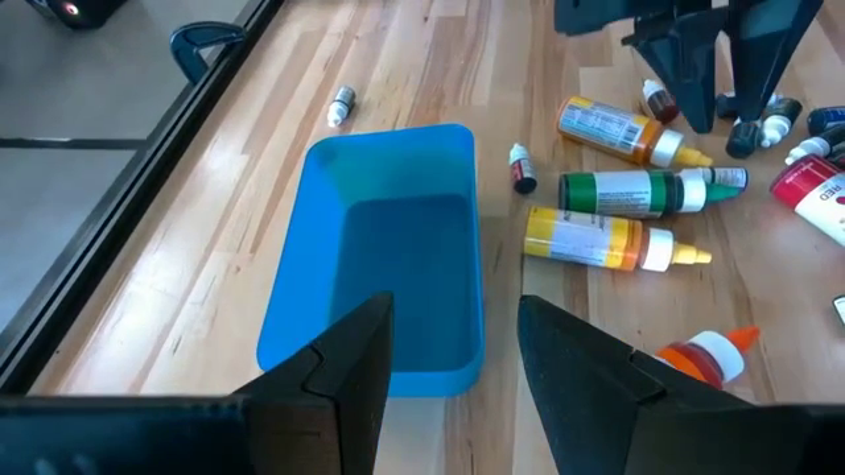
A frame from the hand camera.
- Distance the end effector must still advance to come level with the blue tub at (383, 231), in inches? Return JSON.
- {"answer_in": 9.3}
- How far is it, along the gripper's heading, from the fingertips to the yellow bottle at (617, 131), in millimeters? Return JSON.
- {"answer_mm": 254}
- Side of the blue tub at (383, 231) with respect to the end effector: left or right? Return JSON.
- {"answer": "left"}
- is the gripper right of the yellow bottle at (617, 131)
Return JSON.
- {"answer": false}
